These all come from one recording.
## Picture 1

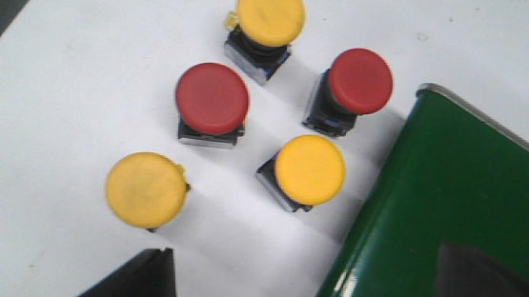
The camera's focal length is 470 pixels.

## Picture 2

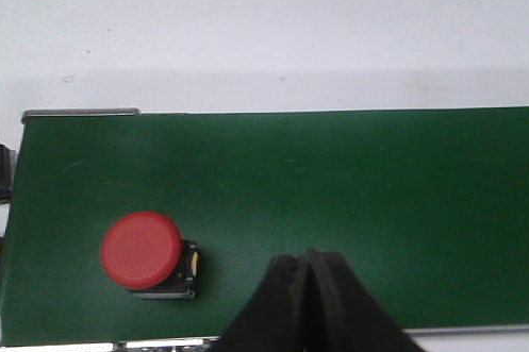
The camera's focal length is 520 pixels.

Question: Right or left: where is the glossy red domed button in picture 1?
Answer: right

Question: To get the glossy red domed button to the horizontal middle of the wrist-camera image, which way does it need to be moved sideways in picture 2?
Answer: right

